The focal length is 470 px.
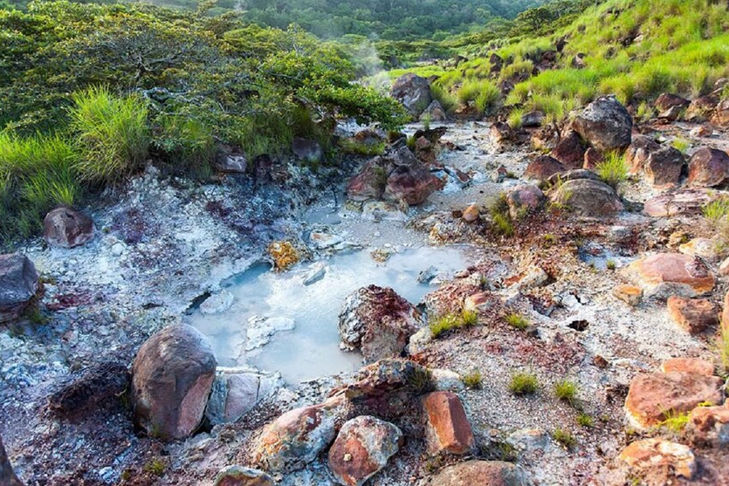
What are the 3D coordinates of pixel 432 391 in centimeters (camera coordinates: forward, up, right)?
(242, -77, 35)

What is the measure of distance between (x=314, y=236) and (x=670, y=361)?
3.11 meters

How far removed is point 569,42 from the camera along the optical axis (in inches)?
500

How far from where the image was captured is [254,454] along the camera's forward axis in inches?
89.4

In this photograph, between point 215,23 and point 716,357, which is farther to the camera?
point 215,23

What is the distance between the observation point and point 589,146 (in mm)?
5883

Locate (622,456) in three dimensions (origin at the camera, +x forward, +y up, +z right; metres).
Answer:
(2.05, -0.93, 1.12)

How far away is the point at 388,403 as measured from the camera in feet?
7.78

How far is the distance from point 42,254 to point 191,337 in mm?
2019

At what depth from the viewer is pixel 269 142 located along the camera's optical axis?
17.9 ft

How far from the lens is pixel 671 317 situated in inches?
117

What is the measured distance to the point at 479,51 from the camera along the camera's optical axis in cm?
1915

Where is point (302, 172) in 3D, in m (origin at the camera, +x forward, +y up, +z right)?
(5.54, 0.84, -0.73)

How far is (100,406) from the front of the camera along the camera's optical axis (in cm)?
257

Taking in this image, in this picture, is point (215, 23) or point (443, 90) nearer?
point (215, 23)

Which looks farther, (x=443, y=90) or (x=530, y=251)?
(x=443, y=90)

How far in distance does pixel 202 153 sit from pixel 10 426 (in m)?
2.96

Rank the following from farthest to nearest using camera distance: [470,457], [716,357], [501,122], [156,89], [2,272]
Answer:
[501,122] > [156,89] > [2,272] > [716,357] > [470,457]

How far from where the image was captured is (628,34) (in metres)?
11.1

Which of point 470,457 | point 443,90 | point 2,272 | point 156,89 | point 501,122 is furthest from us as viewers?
point 443,90

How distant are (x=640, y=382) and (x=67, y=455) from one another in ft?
9.52

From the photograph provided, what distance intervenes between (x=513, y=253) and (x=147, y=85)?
4.55 m

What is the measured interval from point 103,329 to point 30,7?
5.55 m
